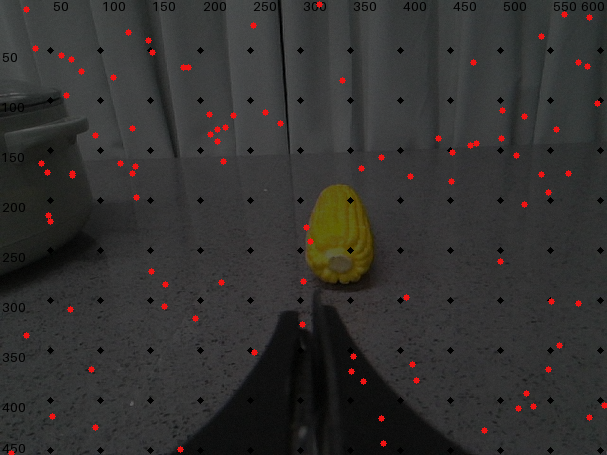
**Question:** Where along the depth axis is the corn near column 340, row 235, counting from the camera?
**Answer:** 33.8 cm

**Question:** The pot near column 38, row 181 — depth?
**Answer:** 38.7 cm

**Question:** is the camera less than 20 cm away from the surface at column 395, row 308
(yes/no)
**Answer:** No

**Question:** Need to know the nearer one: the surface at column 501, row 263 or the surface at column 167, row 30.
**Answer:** The surface at column 501, row 263

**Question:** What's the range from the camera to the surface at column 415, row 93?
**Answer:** 73.1 cm

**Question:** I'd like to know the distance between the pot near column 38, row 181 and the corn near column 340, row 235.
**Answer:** 25.3 cm

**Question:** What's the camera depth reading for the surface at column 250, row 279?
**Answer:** 37.5 cm

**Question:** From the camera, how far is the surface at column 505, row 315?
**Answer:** 30.6 cm

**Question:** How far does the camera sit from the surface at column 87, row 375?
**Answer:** 27.4 cm

